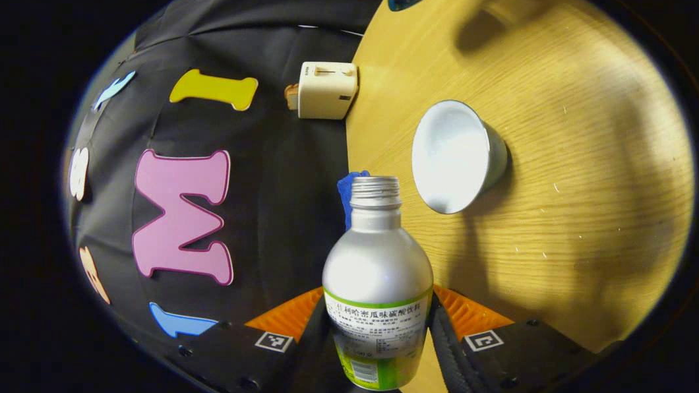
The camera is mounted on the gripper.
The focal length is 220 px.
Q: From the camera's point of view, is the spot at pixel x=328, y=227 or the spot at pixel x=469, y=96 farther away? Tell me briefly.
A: The spot at pixel x=328, y=227 is further.
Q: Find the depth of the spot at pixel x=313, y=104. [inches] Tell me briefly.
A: Looks like 19.5 inches.
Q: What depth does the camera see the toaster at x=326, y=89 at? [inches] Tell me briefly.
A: I'd estimate 17.5 inches.
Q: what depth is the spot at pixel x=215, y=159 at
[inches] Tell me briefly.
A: I'd estimate 16.9 inches.
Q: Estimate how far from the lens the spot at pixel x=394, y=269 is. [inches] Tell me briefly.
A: It's about 3.5 inches away.
